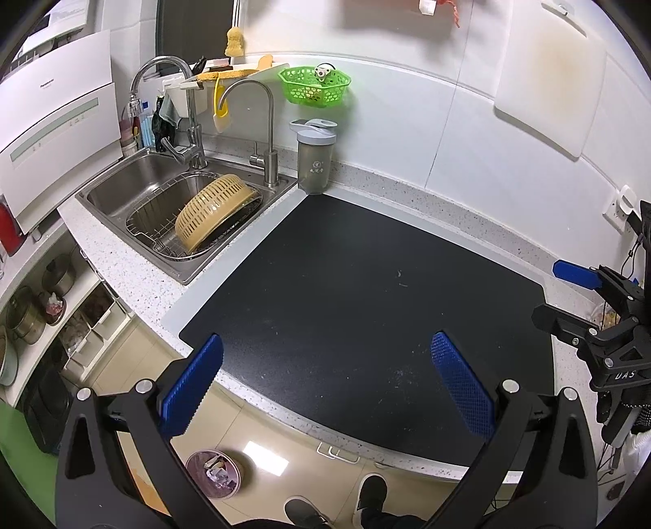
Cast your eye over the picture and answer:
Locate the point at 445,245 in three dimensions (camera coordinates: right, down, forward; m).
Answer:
(0.271, -0.040, 0.517)

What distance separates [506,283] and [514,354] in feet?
0.605

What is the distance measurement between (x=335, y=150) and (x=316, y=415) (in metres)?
0.579

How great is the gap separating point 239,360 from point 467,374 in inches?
11.75

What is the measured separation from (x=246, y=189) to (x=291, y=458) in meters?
1.023

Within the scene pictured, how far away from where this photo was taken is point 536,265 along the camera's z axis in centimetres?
50.3

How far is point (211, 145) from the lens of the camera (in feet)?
2.403

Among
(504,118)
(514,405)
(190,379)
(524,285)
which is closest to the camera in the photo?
(514,405)

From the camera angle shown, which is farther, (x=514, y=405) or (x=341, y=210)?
(x=341, y=210)

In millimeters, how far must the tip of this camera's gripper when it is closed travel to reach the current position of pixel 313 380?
206

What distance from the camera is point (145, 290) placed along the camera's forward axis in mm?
356

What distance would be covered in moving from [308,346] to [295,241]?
21.1 centimetres

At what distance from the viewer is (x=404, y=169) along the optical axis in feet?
1.805

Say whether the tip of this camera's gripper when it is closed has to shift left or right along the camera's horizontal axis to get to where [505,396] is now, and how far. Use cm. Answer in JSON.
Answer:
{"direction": "right", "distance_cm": 5.9}

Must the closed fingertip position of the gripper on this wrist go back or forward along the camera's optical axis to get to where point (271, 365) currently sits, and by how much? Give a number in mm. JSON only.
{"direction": "forward", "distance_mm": 176}

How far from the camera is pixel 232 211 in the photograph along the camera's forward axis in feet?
1.442

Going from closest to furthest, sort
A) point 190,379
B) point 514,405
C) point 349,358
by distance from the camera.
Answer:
point 514,405, point 190,379, point 349,358

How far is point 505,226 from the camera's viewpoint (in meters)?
0.503

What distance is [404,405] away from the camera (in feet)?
0.923

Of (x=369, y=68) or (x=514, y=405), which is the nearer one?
(x=514, y=405)

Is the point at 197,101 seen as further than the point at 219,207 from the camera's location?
Yes

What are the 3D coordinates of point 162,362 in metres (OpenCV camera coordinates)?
(-0.826, 0.505, 1.001)

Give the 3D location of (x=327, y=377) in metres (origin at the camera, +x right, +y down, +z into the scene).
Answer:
(0.003, 0.150, 0.304)

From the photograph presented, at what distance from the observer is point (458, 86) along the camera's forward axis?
0.361m

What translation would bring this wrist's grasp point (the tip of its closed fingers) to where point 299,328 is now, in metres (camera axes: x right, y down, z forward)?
(-0.037, 0.059, 0.220)

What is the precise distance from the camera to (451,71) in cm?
34.6

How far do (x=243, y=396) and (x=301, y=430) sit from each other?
0.084m
